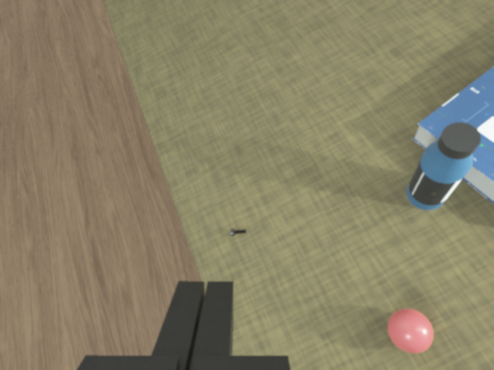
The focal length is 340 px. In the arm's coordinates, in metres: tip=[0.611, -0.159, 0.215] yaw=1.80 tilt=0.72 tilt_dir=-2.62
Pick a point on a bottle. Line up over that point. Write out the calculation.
Bottle: pixel (443, 166)
Spot straight below the gripper: (299, 333)
Error right in the picture ≈ 0.147 m
Error up in the picture ≈ 0.138 m
Picture right, in the arm's axes = (cos(yaw), sin(yaw)) = (cos(1.80), sin(1.80)) = (-0.227, 0.974)
Picture up, in the arm's axes = (-sin(yaw), cos(yaw)) = (-0.974, -0.227)
Move = error right * picture right + error up * picture up = 0.147 * (-0.227, 0.974) + 0.138 * (-0.974, -0.227) = (-0.168, 0.112) m
Goal = tip + move = (0.611, -0.159) + (-0.168, 0.112) = (0.443, -0.047) m
Length of the move = sqrt((-0.168)^2 + 0.112^2) = 0.202 m
Lined up to begin with (within 0.02 m)? 0.202 >= 0.02, so no
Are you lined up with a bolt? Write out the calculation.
Bolt: pixel (237, 231)
Spot straight below the gripper: (299, 333)
Error right in the picture ≈ -0.070 m
Error up in the picture ≈ 0.117 m
Picture right, in the arm's axes = (cos(yaw), sin(yaw)) = (cos(1.80), sin(1.80)) = (-0.227, 0.974)
Picture up, in the arm's axes = (-sin(yaw), cos(yaw)) = (-0.974, -0.227)
Move = error right * picture right + error up * picture up = -0.070 * (-0.227, 0.974) + 0.117 * (-0.974, -0.227) = (-0.098, -0.095) m
Goal = tip + move = (0.611, -0.159) + (-0.098, -0.095) = (0.513, -0.254) m
Length of the move = sqrt((-0.098)^2 + (-0.095)^2) = 0.136 m
Lined up (within 0.02 m)? 0.136 >= 0.02, so no
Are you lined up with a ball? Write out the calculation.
Ball: pixel (410, 330)
Spot straight below the gripper: (299, 333)
Error right in the picture ≈ 0.104 m
Error up in the picture ≈ 0.001 m
Picture right, in the arm's axes = (cos(yaw), sin(yaw)) = (cos(1.80), sin(1.80)) = (-0.227, 0.974)
Picture up, in the arm's axes = (-sin(yaw), cos(yaw)) = (-0.974, -0.227)
Move = error right * picture right + error up * picture up = 0.104 * (-0.227, 0.974) + 0.001 * (-0.974, -0.227) = (-0.025, 0.101) m
Goal = tip + move = (0.611, -0.159) + (-0.025, 0.101) = (0.586, -0.058) m
Length of the move = sqrt((-0.025)^2 + 0.101^2) = 0.104 m
Lined up (within 0.02 m)? 0.104 >= 0.02, so no
